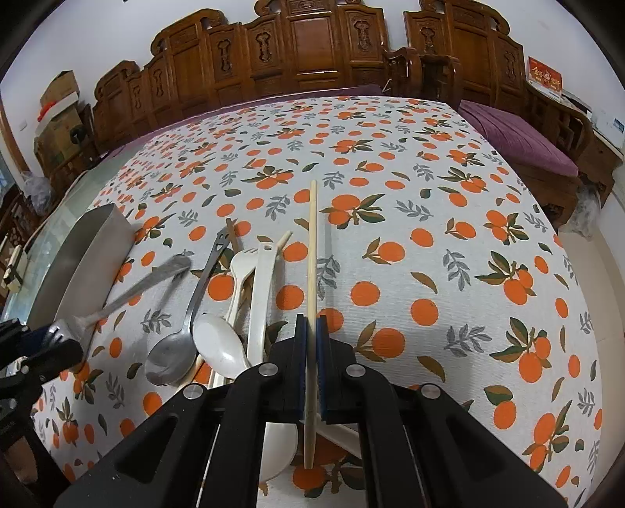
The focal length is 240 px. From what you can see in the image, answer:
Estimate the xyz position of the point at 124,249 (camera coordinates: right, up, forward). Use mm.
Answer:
(-229, 18, 230)

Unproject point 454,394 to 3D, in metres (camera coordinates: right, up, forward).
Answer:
(0.090, -0.082, 0.115)

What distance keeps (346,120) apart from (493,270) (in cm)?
34.4

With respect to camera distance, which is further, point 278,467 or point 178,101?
point 178,101

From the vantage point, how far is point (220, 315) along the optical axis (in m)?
0.173

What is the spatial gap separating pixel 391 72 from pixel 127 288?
1138 mm

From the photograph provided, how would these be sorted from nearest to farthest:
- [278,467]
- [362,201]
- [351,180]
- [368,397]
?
[368,397], [278,467], [362,201], [351,180]

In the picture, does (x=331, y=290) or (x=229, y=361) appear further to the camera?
(x=331, y=290)

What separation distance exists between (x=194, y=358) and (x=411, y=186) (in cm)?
25.9

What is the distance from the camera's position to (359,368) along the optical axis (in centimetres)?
8.0

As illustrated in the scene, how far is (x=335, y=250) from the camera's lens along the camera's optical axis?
195 millimetres

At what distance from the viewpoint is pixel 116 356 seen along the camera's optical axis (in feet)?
0.513

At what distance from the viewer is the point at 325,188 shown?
0.247 metres

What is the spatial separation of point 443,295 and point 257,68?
129.3 centimetres

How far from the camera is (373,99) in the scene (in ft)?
1.478

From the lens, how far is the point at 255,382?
0.071m

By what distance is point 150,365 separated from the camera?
0.472 feet
